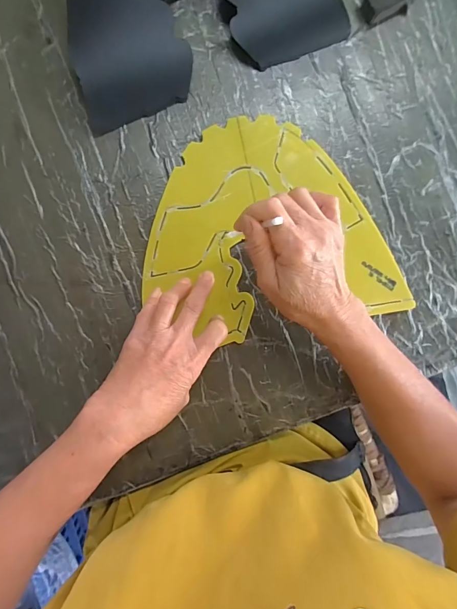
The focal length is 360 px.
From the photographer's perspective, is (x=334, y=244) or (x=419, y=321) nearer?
(x=334, y=244)

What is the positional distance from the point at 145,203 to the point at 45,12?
0.686 feet

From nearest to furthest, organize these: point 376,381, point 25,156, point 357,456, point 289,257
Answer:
point 289,257 < point 376,381 < point 25,156 < point 357,456

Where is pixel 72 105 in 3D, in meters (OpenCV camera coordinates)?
(-0.156, -0.199, 0.350)

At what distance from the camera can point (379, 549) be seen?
8.80 inches

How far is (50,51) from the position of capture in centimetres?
34.5

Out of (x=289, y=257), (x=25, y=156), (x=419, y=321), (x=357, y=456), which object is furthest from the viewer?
(x=357, y=456)

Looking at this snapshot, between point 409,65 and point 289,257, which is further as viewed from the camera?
point 409,65

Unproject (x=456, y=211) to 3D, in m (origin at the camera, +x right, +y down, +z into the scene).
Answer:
(0.235, -0.097, 0.383)

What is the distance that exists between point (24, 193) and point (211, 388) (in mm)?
270

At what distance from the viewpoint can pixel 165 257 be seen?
0.365 m

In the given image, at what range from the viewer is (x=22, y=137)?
0.348 meters

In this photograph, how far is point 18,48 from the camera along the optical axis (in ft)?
1.122

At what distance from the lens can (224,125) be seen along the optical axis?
1.178 ft

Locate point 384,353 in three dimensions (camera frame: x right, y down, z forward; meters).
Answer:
(0.132, 0.041, 0.315)

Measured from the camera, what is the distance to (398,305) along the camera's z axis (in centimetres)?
37.9

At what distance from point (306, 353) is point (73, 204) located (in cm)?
28.1

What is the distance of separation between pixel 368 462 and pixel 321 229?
0.460 meters

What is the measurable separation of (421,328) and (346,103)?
24.4 centimetres

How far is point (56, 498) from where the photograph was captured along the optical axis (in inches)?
10.61

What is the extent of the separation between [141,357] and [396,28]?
16.40 inches

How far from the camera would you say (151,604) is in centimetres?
21.6

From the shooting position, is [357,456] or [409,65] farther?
[357,456]
